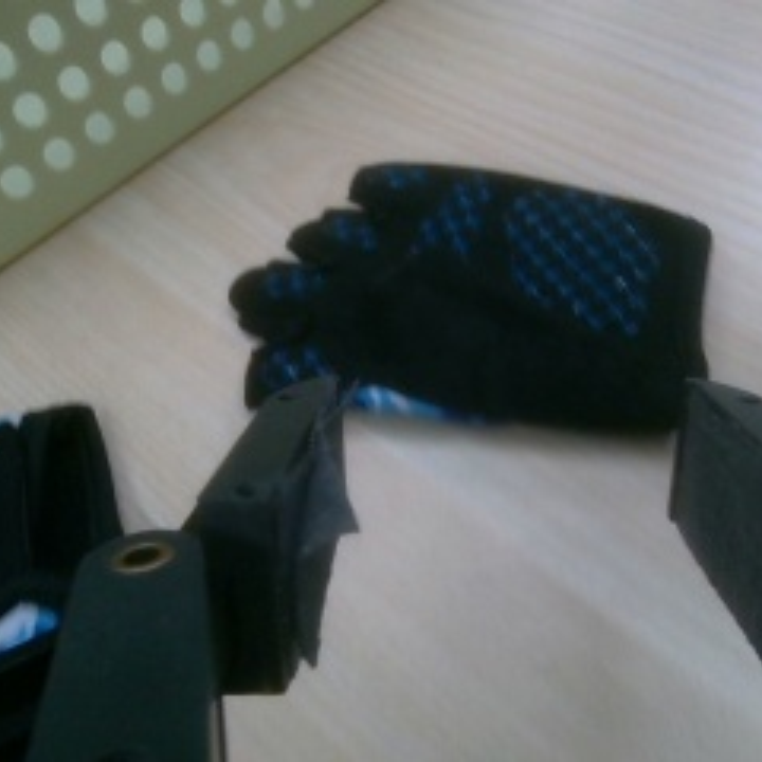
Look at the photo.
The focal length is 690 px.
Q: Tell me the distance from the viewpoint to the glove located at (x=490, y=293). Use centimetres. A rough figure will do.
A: 18
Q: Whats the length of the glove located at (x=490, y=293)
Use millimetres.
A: 122
